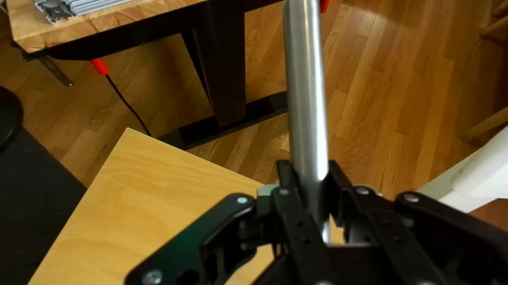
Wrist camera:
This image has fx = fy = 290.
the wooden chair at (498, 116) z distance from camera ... 102.4 cm
